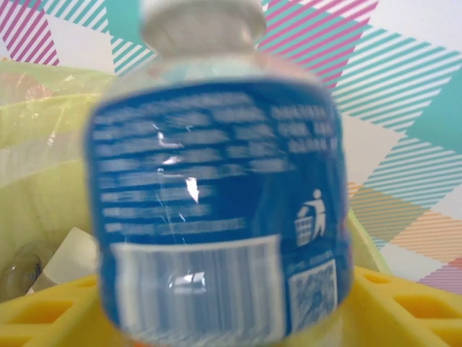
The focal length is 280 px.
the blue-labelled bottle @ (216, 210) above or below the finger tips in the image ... above
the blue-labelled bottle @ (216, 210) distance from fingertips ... 44mm
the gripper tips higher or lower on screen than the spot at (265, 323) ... higher
